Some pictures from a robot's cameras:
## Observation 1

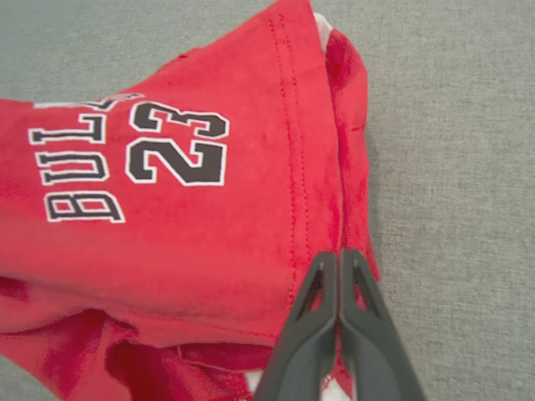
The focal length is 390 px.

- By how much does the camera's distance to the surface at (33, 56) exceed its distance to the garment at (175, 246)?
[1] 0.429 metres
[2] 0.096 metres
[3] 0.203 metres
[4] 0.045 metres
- [3]
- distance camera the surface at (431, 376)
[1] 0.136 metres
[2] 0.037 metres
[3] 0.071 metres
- [1]
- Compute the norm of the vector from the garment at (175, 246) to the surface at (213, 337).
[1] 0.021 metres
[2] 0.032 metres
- [2]
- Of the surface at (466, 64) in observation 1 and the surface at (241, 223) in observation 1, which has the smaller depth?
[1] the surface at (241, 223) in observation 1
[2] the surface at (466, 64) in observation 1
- [1]
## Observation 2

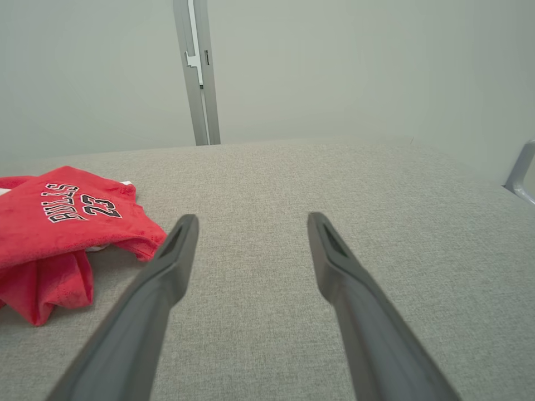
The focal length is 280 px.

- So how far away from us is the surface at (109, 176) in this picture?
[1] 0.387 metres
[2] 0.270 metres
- [1]
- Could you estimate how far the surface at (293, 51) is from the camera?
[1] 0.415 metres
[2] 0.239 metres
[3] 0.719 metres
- [3]
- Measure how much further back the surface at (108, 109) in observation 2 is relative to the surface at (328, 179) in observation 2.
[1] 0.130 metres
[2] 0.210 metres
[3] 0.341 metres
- [3]
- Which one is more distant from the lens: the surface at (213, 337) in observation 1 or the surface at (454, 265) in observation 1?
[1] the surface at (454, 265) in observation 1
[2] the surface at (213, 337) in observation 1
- [1]
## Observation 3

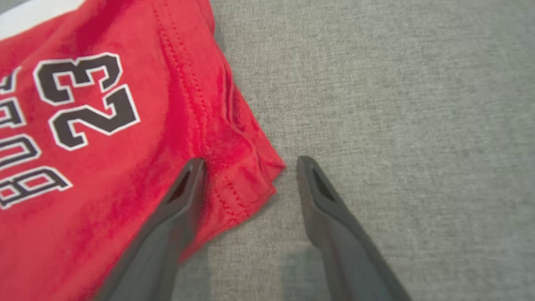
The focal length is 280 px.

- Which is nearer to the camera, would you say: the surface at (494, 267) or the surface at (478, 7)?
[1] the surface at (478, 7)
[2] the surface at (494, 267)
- [2]
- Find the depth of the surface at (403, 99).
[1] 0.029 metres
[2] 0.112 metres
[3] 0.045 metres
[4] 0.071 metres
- [2]
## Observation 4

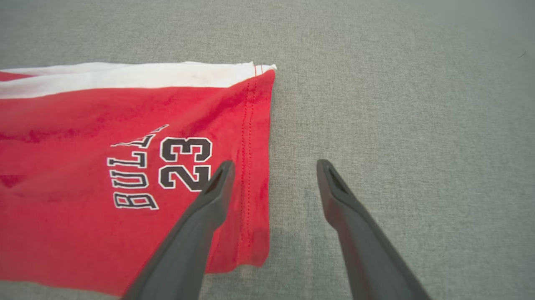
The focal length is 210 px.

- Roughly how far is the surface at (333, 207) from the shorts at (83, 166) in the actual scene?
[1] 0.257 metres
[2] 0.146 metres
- [2]
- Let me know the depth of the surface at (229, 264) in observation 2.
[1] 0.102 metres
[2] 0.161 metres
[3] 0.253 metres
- [3]
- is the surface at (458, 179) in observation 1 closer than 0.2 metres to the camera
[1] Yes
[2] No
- [1]
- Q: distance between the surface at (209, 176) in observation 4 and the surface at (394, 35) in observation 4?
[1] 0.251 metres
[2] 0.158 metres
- [1]
